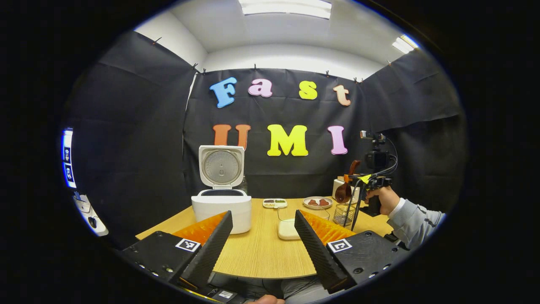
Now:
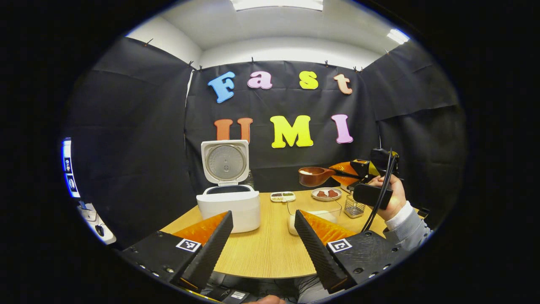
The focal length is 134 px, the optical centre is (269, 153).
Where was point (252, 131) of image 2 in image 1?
[250, 138]
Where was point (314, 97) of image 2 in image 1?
[312, 108]
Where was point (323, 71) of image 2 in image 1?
[323, 81]
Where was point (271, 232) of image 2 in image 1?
[261, 235]
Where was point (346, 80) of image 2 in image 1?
[346, 91]
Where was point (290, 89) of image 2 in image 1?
[289, 99]
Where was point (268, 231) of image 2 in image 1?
[258, 235]
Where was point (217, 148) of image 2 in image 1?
[214, 152]
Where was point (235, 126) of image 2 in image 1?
[233, 131]
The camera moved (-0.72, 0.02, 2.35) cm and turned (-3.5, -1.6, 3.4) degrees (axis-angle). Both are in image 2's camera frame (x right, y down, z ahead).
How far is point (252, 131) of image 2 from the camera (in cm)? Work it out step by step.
In image 1: (250, 138)
Lens distortion: small
With the camera's turn undone = (250, 138) rotated by (3.5, 1.6, -3.4) degrees = (253, 131)
Parallax in x = 253 - 252 = 1 px, too small to triangulate
Estimated depth ≈ 102.1 cm
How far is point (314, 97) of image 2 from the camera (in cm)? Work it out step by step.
In image 1: (312, 108)
Lens distortion: too large to triangulate
Estimated depth ≈ 104.6 cm
